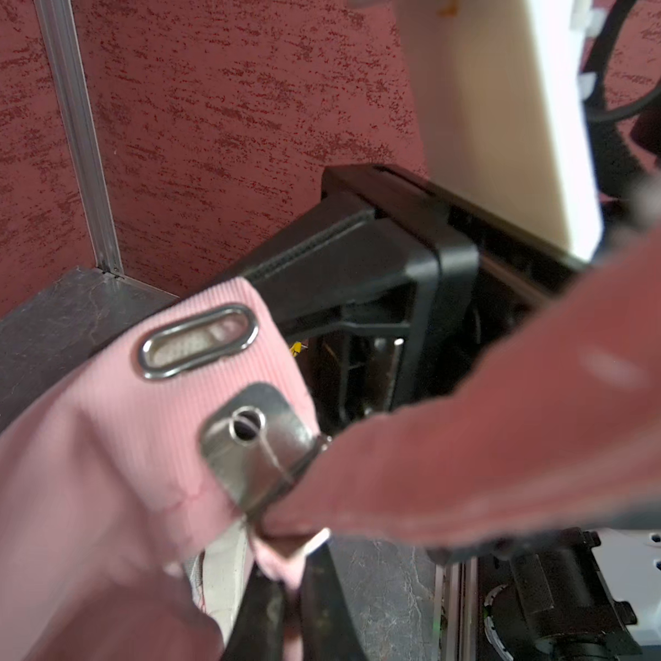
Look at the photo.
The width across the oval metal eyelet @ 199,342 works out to 11 mm.
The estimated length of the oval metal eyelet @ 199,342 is 28 mm.
